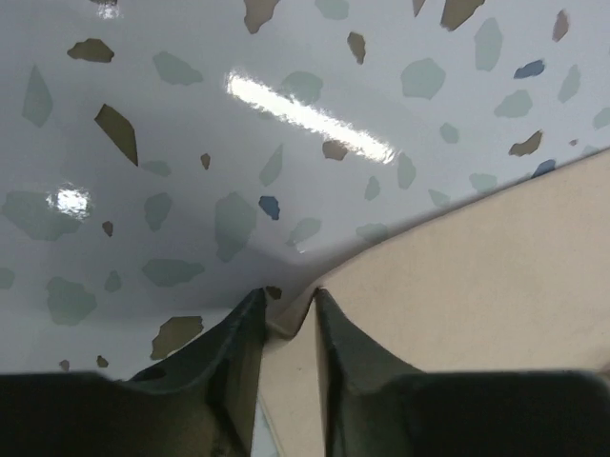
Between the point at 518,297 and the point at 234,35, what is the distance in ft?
0.665

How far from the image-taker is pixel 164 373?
0.071 m

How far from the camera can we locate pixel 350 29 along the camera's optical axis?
0.397ft

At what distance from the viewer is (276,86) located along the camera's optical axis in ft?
0.393

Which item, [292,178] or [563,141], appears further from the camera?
[563,141]

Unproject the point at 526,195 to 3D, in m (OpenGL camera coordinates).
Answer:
(0.105, 0.018, -0.180)

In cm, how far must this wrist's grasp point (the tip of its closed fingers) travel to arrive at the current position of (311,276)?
1.3

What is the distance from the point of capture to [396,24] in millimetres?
126

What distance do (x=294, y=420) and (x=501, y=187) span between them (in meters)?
0.155

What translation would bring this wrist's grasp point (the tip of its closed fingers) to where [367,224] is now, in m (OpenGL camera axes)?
(0.032, 0.028, -0.008)

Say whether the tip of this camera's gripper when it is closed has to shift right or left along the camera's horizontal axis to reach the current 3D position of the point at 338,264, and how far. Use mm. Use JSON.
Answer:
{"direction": "right", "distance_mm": 20}

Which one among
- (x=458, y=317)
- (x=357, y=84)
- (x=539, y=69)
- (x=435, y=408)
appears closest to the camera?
(x=435, y=408)

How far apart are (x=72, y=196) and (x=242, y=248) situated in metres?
0.057

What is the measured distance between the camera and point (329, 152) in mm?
136

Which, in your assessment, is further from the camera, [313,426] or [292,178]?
[313,426]

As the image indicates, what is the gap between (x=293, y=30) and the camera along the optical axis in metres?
0.115

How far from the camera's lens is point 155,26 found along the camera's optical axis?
102 millimetres

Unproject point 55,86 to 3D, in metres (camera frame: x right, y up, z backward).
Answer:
(-0.069, 0.039, -0.099)

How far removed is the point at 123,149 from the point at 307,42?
0.066 metres

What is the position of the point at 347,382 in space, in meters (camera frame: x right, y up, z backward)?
(0.006, -0.026, -0.063)

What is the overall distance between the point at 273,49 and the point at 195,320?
0.335 feet

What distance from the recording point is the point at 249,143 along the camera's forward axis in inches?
4.90

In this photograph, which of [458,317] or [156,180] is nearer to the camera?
[156,180]

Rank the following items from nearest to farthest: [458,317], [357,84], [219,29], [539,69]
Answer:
1. [219,29]
2. [357,84]
3. [539,69]
4. [458,317]

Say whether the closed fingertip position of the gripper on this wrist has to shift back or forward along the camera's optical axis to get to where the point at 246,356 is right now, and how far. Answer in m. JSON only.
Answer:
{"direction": "back", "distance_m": 0.049}

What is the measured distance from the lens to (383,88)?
134 millimetres

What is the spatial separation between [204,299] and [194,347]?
0.183ft
